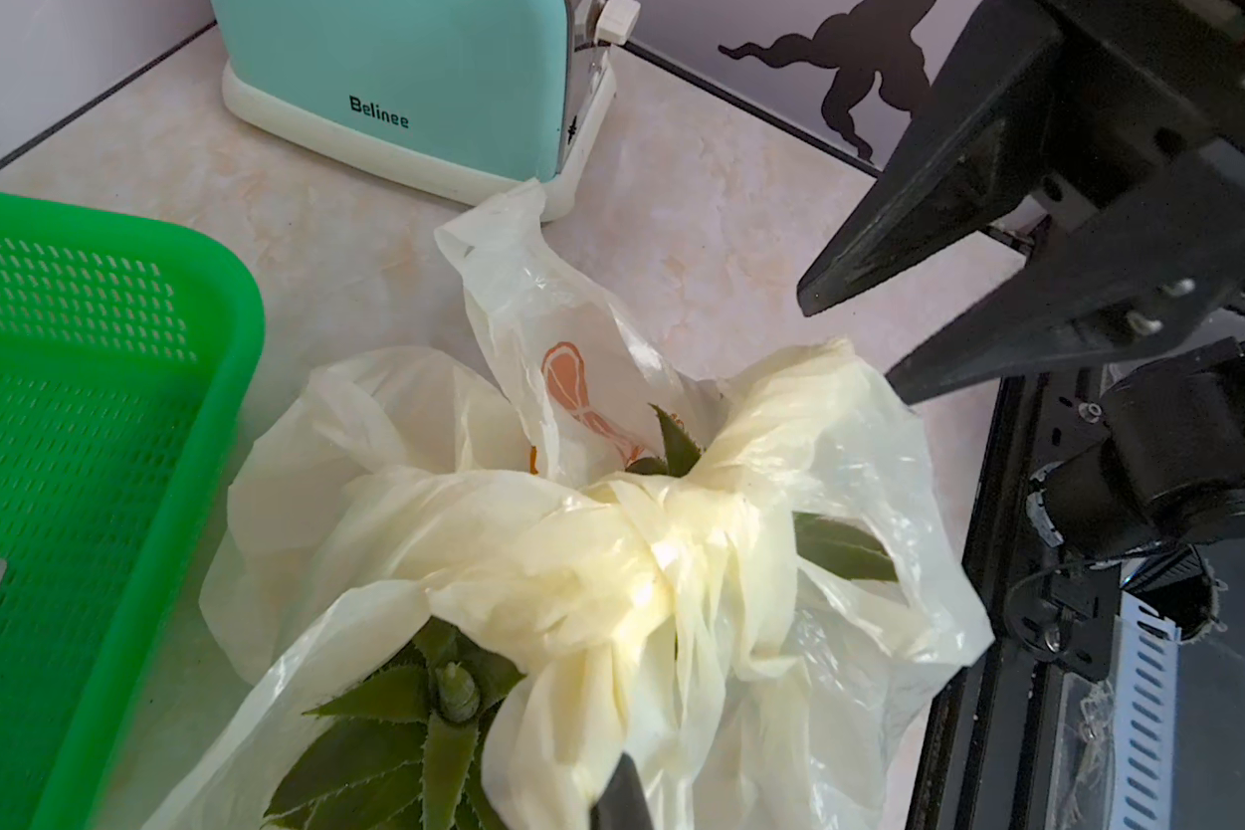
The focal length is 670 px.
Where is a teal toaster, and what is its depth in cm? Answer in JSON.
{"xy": [423, 11], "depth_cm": 40.5}
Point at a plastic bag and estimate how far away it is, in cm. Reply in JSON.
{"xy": [548, 525], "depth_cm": 11.0}
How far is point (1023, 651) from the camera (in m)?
0.41
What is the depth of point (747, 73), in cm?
68.7
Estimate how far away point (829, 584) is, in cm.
14.3
